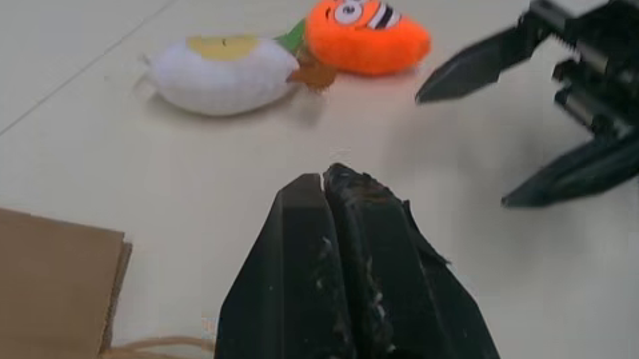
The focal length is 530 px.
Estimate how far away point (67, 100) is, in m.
0.349
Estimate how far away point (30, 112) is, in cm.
33.9
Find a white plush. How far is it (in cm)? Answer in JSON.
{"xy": [211, 87], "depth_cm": 32.7}
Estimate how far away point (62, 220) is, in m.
0.249
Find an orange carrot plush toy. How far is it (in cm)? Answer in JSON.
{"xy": [354, 34], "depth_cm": 37.3}
